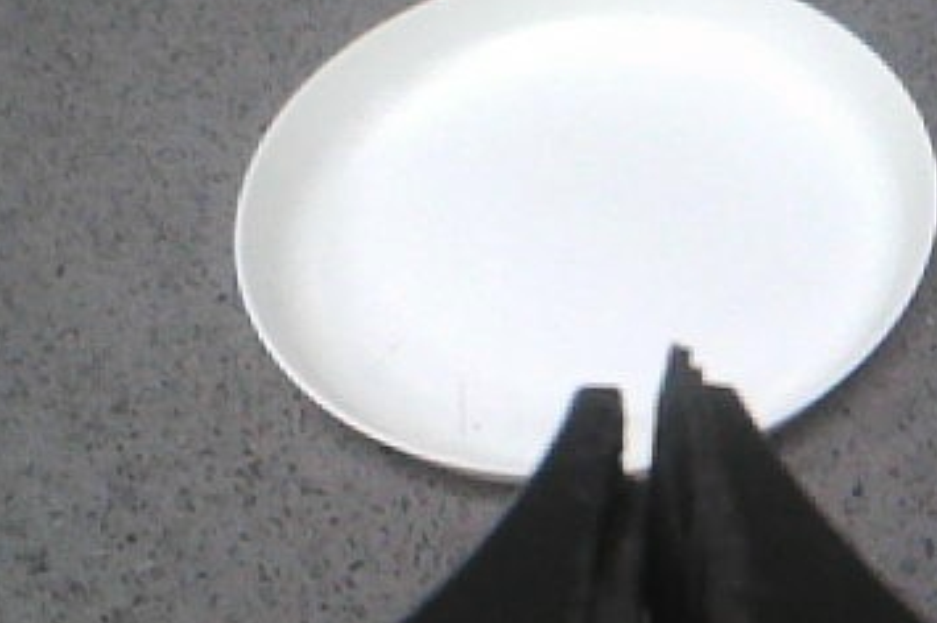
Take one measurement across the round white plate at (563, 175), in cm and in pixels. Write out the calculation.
Real span ≈ 18.2 cm
Edge pixels: (235, 246), (934, 187)
Apparent span = √((934 - 235)² + (246 - 187)²) = 701 px
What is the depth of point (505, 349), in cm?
33.1
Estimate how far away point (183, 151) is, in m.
0.396
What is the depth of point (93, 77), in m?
0.423
